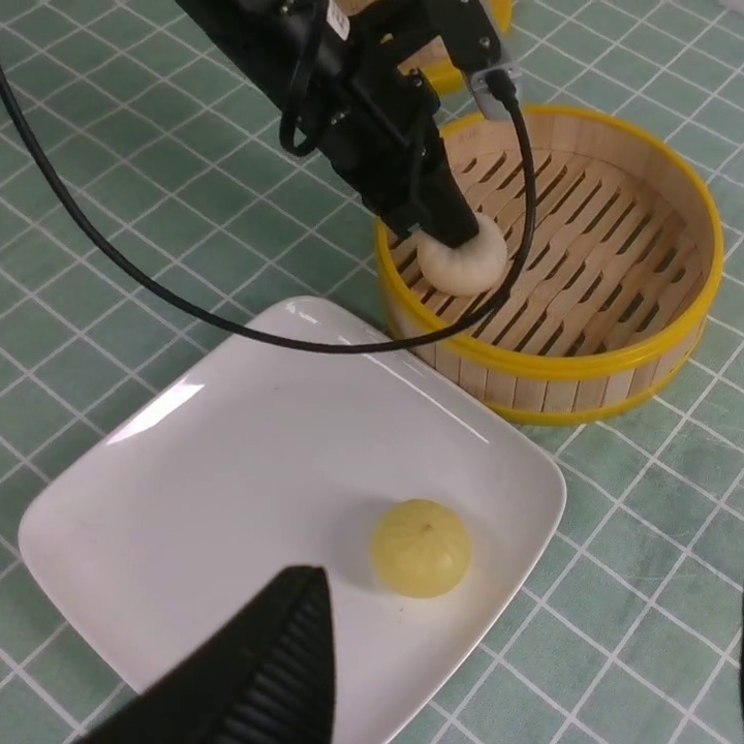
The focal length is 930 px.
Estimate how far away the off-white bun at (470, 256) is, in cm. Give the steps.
True span: about 5.6 cm
Opposite edges: (422, 274), (506, 243)
Span in the image = sqrt((506 - 422)^2 + (274 - 243)^2) = 90 px
Depth = focal length * true span / span in the image = 930 * 5.6 / 90 = 57.9 cm
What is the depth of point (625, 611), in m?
0.529
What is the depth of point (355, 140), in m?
0.486
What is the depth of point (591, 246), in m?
0.641
